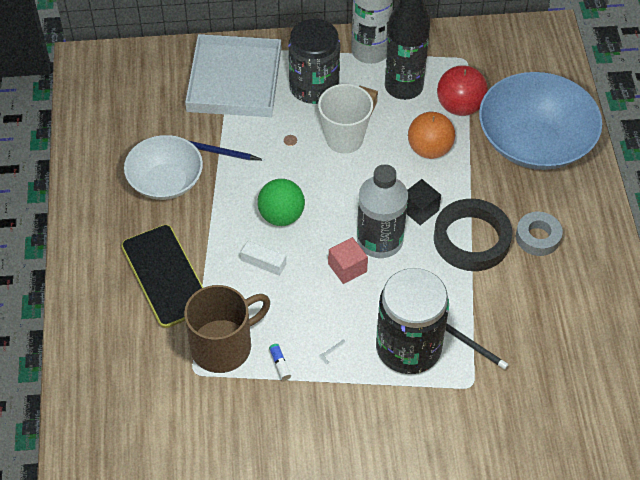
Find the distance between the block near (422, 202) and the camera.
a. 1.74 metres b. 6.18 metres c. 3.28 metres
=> a. 1.74 metres
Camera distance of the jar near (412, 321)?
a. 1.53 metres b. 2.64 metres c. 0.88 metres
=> a. 1.53 metres
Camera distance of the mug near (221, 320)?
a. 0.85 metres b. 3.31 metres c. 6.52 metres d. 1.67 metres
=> d. 1.67 metres
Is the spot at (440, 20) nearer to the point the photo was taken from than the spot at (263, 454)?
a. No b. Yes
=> a. No
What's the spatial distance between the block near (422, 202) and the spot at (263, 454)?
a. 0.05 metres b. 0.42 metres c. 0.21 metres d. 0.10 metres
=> b. 0.42 metres
